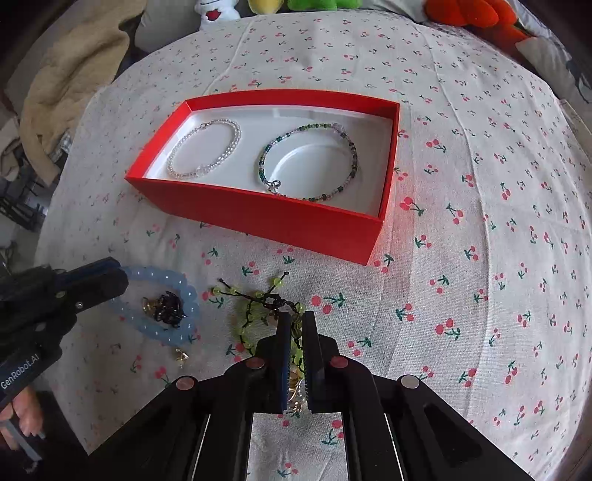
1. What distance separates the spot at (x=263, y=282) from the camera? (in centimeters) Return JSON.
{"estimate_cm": 14.3}
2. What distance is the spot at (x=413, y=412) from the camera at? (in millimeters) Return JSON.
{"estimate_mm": 51}
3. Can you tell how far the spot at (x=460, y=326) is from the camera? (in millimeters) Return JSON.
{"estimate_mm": 112}
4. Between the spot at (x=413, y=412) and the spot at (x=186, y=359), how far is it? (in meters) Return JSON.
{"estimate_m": 0.142}
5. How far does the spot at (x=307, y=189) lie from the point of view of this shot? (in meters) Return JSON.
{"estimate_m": 0.122}
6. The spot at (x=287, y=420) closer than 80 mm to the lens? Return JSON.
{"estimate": false}
